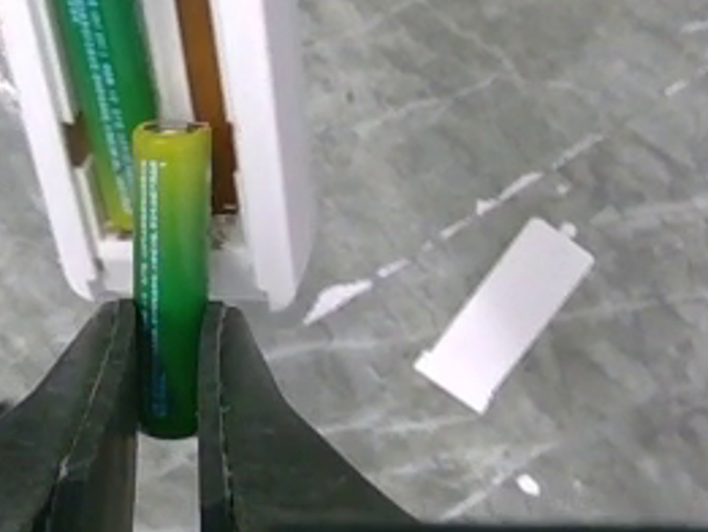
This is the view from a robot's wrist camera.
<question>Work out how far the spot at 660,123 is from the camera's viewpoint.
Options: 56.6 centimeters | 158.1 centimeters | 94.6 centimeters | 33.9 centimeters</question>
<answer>33.9 centimeters</answer>
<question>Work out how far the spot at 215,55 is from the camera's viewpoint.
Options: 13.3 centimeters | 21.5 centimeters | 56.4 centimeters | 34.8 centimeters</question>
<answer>13.3 centimeters</answer>
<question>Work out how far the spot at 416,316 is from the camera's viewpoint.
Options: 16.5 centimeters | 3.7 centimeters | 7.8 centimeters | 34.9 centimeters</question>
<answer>34.9 centimeters</answer>
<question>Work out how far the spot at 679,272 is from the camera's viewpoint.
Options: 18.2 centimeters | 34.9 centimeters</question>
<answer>34.9 centimeters</answer>
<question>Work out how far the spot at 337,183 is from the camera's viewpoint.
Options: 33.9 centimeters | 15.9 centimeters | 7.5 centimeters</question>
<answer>33.9 centimeters</answer>
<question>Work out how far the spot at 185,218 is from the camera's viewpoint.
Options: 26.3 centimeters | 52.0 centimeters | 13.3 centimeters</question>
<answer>13.3 centimeters</answer>
